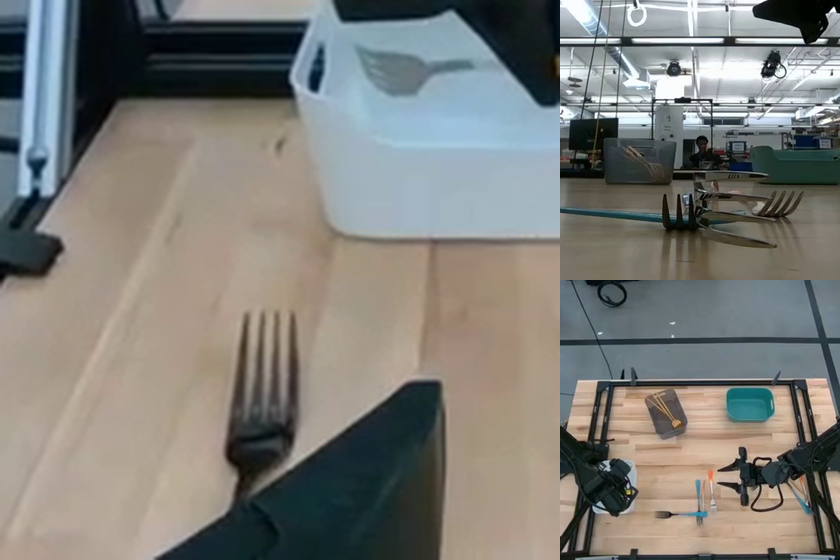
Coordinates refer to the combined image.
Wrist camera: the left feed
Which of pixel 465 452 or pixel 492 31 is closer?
pixel 465 452

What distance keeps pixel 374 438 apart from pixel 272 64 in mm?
544

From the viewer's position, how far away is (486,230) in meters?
0.463

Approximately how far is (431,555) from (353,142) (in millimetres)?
367

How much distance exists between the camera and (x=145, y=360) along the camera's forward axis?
1.420 ft

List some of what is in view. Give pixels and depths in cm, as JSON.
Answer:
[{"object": "dark fork", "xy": [269, 390], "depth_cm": 40.3}]

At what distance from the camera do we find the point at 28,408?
420 millimetres

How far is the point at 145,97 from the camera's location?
0.623 meters

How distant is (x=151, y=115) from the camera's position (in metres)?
0.604

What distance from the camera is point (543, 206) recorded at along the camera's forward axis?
1.464 feet

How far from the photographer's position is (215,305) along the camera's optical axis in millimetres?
455

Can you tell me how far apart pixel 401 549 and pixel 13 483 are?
32.7 cm

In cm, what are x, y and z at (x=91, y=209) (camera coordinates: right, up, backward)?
(-9.0, 3.6, -53.0)

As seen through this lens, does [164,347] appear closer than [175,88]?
Yes

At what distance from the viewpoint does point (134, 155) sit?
571mm

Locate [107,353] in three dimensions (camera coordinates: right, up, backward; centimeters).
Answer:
(-6.8, -3.0, -43.8)

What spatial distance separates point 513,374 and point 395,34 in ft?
0.621
